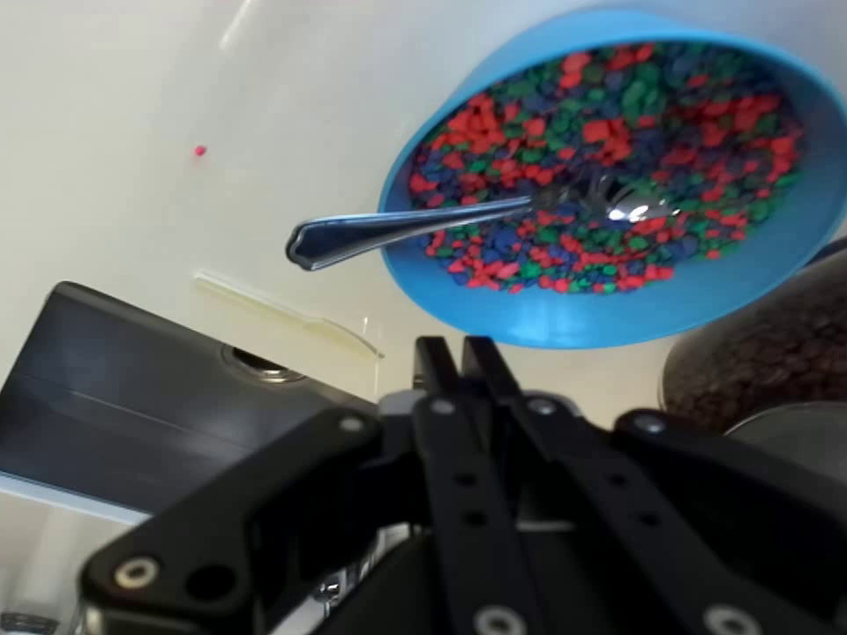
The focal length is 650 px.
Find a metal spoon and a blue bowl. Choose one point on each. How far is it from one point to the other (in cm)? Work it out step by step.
Metal spoon: at (328, 239), depth ≈ 25.7 cm
Blue bowl: at (540, 318), depth ≈ 33.6 cm
Difference in the image plane ≈ 11.3 cm
Depth difference = 33.6 − 25.7 = 7.9 cm
Straight-line distance = √(difference in the image plane² + depth difference²) = √(11.3² + 7.9²) = 13.8 cm
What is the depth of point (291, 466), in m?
0.107
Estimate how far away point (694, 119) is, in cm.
24.4
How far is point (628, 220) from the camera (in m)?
0.291
